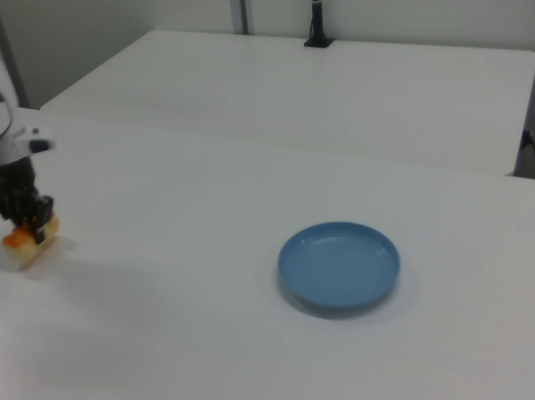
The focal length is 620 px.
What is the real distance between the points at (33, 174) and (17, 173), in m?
0.04
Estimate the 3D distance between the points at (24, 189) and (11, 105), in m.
0.15
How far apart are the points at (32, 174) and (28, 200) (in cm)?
4.6
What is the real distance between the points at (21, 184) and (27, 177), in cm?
1.5
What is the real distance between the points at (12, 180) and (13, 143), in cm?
6.9
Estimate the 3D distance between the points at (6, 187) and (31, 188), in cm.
4.2
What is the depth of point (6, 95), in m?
1.01
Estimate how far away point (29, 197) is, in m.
1.09
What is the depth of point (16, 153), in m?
1.05
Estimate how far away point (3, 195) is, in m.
1.12
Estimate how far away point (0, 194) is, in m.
1.13
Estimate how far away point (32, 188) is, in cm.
109.8
